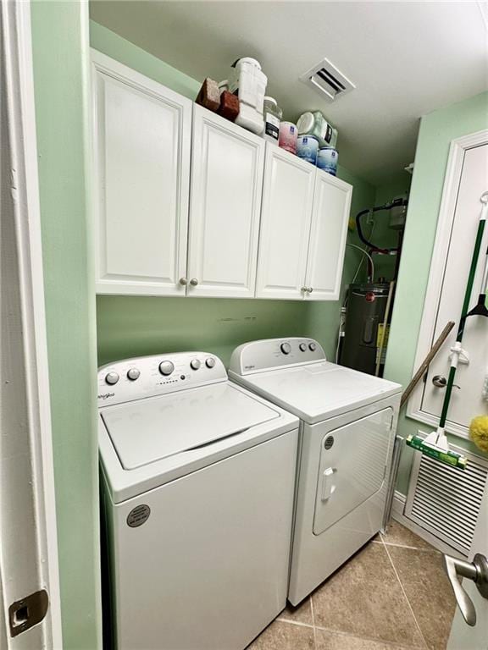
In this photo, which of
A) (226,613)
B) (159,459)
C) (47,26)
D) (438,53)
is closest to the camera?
(47,26)

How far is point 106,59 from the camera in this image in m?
0.93

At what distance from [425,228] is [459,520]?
1806 millimetres

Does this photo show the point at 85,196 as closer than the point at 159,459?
Yes

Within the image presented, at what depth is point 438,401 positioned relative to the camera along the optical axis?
1.69 m

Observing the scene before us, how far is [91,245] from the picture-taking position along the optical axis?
1.59 ft

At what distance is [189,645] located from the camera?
3.07 ft

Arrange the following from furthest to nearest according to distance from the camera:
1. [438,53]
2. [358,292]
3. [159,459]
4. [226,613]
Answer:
[358,292], [438,53], [226,613], [159,459]

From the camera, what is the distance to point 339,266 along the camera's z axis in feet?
6.22

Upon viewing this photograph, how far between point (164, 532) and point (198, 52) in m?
2.00

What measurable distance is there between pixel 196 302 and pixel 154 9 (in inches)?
50.5

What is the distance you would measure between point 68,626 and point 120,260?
3.37 feet

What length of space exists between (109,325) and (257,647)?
162cm

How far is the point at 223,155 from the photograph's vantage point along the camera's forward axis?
123 centimetres

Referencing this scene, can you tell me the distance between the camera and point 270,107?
145cm

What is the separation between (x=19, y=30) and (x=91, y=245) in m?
0.27

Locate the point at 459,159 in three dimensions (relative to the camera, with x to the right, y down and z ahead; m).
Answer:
(1.26, -0.97, 1.57)

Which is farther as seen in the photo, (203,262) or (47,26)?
(203,262)

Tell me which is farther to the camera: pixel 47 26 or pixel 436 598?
pixel 436 598

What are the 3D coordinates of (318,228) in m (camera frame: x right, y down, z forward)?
(0.47, -0.61, 1.69)

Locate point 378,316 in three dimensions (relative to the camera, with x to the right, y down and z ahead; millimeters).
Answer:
(1050, -63, 2094)

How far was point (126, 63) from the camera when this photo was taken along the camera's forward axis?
49.9 inches

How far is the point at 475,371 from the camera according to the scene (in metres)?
1.54
